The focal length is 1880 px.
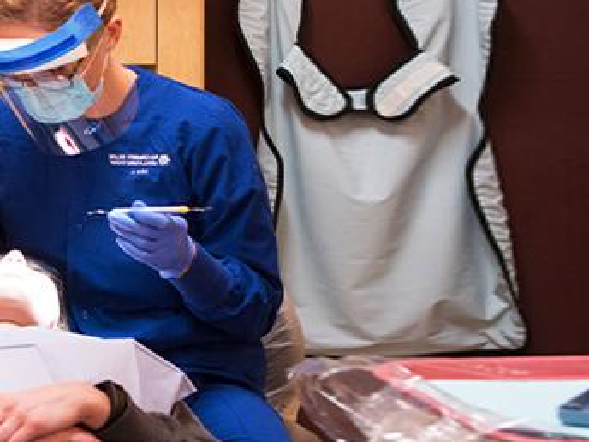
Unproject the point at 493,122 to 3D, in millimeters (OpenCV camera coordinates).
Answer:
(464, -231, 4460)

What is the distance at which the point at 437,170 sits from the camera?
433 centimetres

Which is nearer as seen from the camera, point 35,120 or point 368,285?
point 35,120

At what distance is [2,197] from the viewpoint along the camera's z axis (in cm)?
268

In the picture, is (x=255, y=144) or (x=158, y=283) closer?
(x=158, y=283)

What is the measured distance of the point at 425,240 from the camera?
14.1 ft

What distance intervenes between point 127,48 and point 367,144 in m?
0.77

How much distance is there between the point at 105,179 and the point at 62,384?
24.3 inches

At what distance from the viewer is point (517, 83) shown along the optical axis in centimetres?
446

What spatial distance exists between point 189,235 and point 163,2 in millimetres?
1249

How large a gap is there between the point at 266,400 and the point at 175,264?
0.36 meters

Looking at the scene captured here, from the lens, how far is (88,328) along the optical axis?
2.59m

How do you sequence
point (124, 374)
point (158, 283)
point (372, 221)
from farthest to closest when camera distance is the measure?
point (372, 221)
point (158, 283)
point (124, 374)

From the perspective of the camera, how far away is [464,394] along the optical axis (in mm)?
1721

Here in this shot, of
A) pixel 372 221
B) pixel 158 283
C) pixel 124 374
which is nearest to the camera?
pixel 124 374

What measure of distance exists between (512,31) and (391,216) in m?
0.54

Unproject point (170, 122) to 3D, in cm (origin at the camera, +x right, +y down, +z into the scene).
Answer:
(-17, -14, 261)

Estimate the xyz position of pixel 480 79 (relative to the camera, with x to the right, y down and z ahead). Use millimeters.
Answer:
(416, -318, 4289)

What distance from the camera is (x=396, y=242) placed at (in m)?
4.32

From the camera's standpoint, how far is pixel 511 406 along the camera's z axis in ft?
5.43

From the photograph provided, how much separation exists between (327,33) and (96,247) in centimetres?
185

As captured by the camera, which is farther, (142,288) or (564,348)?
(564,348)

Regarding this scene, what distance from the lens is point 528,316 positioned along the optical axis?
15.0 feet
